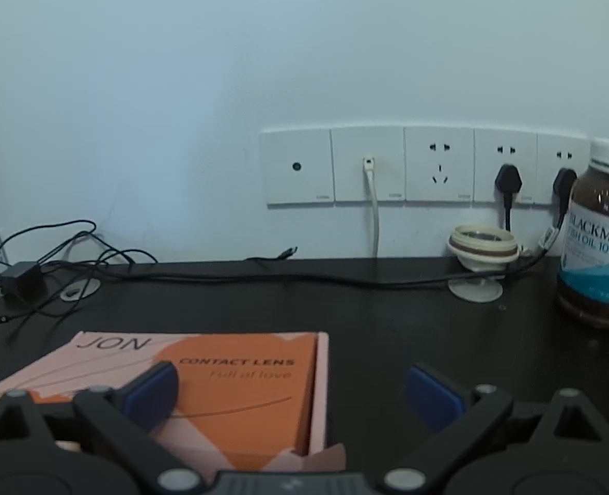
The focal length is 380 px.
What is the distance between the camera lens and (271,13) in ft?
1.316

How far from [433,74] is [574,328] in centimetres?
31.3

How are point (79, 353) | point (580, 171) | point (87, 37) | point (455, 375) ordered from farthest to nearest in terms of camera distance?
point (87, 37) → point (580, 171) → point (455, 375) → point (79, 353)

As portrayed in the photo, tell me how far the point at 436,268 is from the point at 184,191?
33.5 centimetres

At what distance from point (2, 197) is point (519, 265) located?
2.745 feet

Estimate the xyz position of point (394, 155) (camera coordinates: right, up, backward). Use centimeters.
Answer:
(10.6, 10.9, -43.4)

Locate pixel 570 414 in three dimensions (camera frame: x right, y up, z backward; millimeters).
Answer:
(68, -40, -73)

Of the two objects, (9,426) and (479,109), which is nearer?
(9,426)

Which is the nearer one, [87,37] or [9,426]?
[9,426]

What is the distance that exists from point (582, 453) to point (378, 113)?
1.394ft

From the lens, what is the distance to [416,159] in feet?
1.415

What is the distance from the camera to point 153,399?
0.106 metres

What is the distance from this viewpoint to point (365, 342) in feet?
1.014

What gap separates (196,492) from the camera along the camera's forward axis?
0.158ft

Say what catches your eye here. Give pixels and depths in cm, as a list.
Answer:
- black charger (24, 281): 44.6 cm
- small cream stand (483, 245): 38.4 cm
- box (236, 390): 13.5 cm
- brown fish oil bottle (607, 245): 25.1 cm
- black desk (442, 328): 31.5 cm

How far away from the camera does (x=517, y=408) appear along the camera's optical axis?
78mm

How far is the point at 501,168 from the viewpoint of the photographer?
413 mm

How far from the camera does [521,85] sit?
15.05 inches
